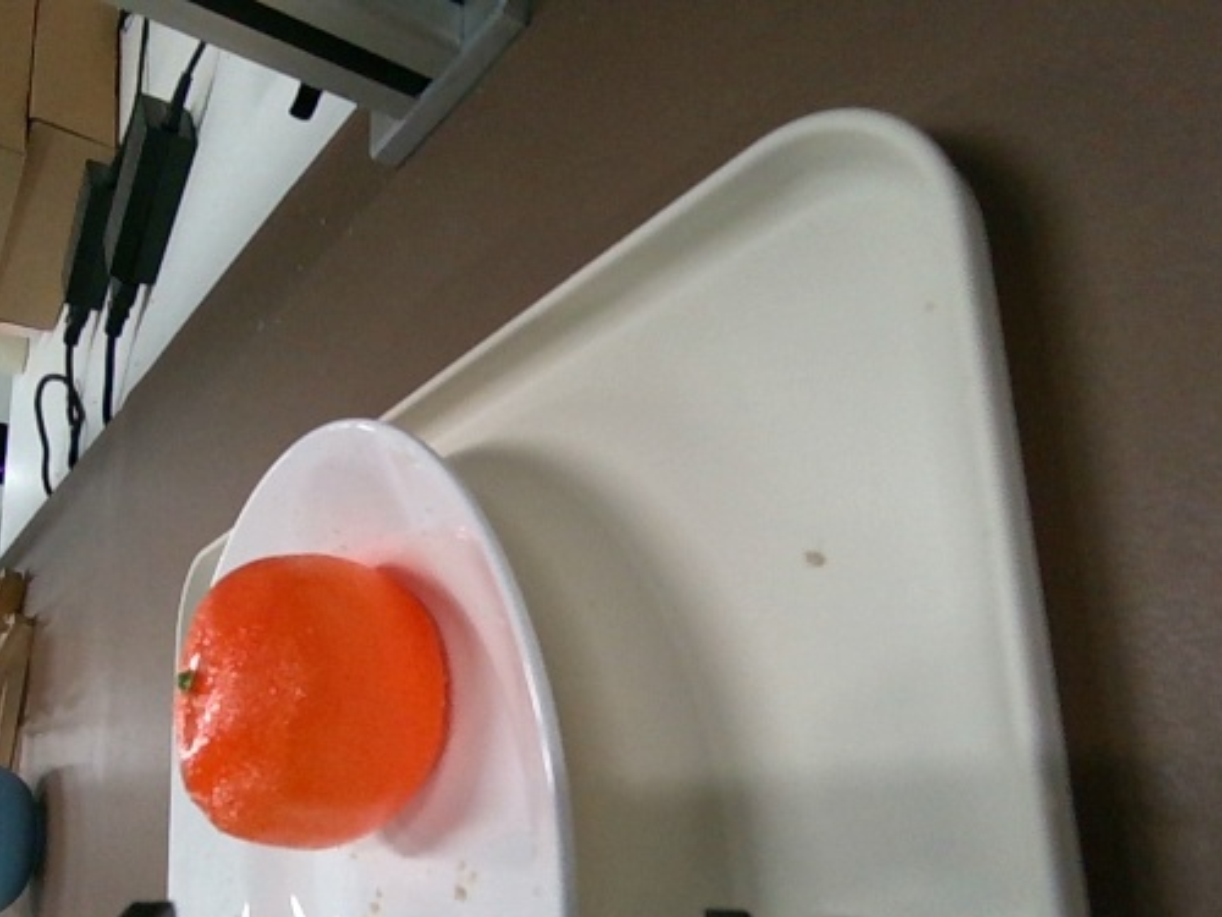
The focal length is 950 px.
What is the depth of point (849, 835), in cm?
15.0
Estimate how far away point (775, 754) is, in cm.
16.3
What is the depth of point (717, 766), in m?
0.173
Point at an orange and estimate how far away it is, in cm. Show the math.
Pixel: (311, 710)
Edges: (310, 556), (310, 847)
Span in the image = 847 - 556 = 291 px
True span ~ 7.0 cm
Depth = focal length * true span / span in the image = 950 * 7.0 / 291 = 22.9 cm
